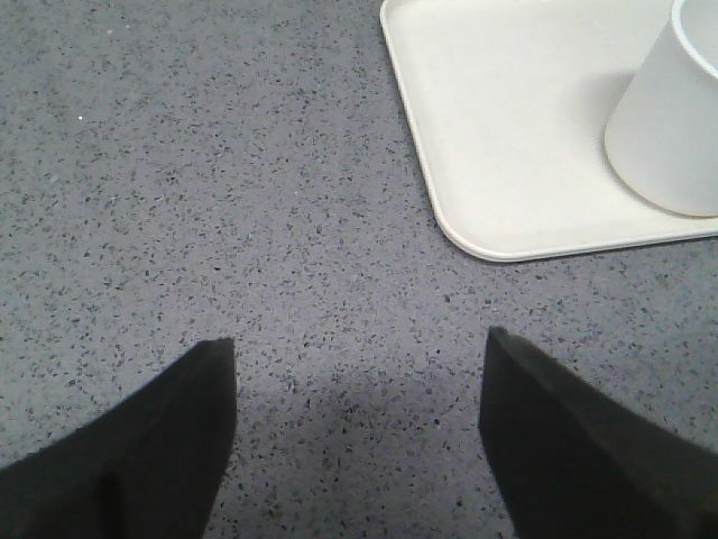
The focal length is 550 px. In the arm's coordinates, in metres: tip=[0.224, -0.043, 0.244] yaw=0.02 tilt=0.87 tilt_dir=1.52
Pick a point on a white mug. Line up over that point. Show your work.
White mug: pixel (662, 128)
Where the gripper would land: (322, 478)
Gap right in the image ≈ 0.153 m
Gap up in the image ≈ 0.156 m
Image right, in the arm's axes = (cos(yaw), sin(yaw)) = (cos(0.02), sin(0.02)) = (1.000, 0.020)
Image up, in the arm's axes = (-sin(yaw), cos(yaw)) = (-0.020, 1.000)
Move = gap right × image right + gap up × image up = 0.153 × (1.000, 0.020) + 0.156 × (-0.020, 1.000) = (0.150, 0.159) m
Target = tip + move = (0.224, -0.043) + (0.150, 0.159) = (0.374, 0.116) m
Distance to move = √(0.150² + 0.159²) = 0.219 m
Lined up already (within 0.02 m)? 0.219 ≥ 0.02, so no
